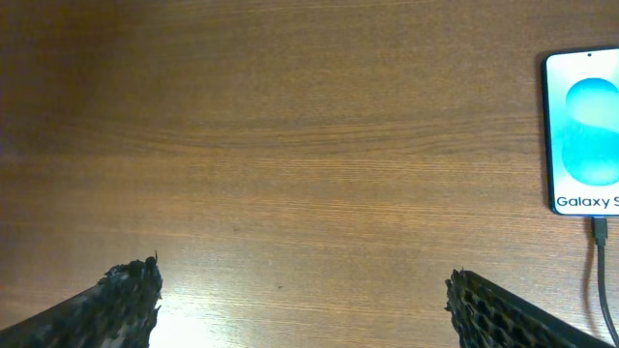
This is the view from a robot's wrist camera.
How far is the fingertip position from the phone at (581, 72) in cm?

Roughly 36.0 cm.

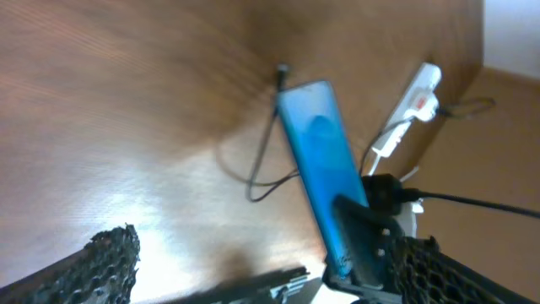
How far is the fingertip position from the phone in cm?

Roughly 14.4 cm.

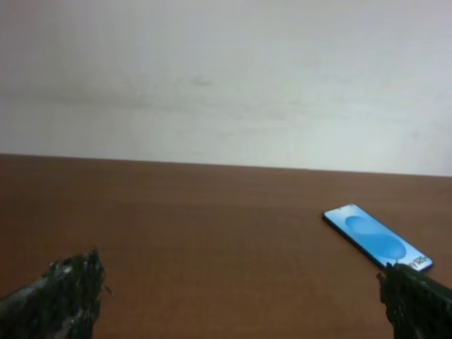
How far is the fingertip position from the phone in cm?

Roughly 41.2 cm.

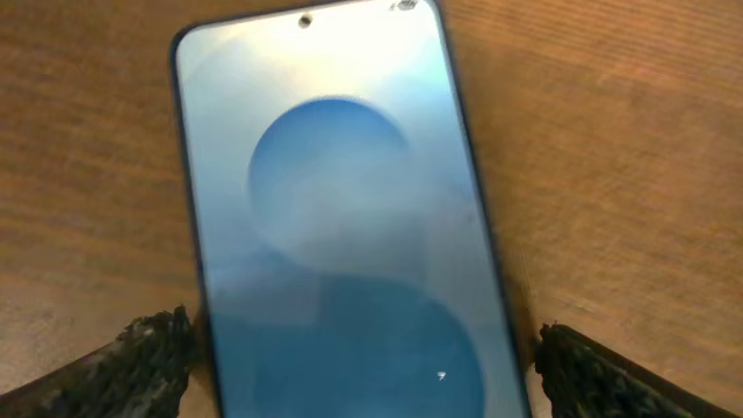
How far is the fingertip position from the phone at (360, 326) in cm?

Roughly 0.5 cm.

